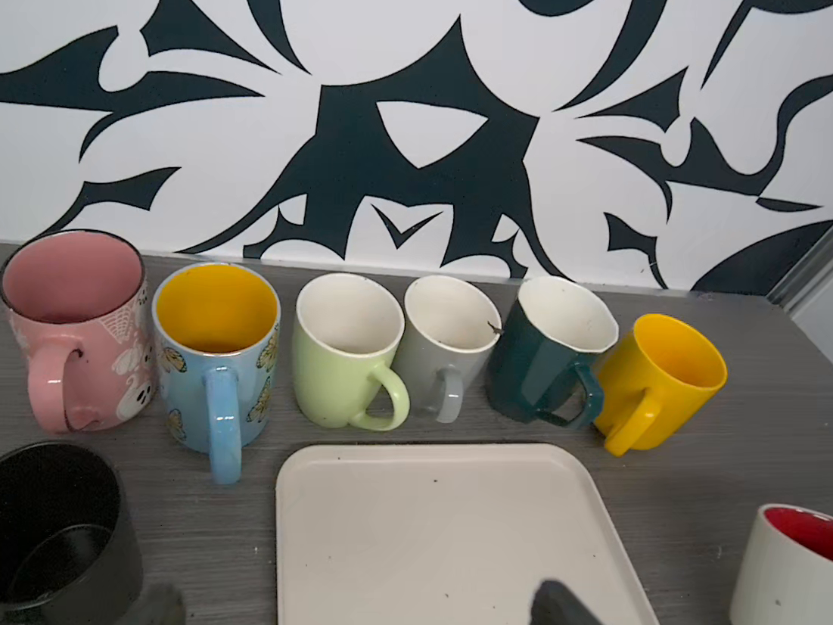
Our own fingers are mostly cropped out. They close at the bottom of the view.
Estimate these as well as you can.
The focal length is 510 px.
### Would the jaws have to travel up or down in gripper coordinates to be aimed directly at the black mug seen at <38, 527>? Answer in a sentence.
In gripper coordinates, pointing straight at the black mug seen at <38, 527> requires the gripper to move down.

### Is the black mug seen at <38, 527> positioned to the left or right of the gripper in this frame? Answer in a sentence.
To line up with the black mug seen at <38, 527>, the gripper must shift left.

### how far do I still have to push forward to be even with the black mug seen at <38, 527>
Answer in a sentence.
Ignoring sideways offset, the black mug seen at <38, 527> is ahead of the fingertips along the gripper's axis by 6.6 inches.

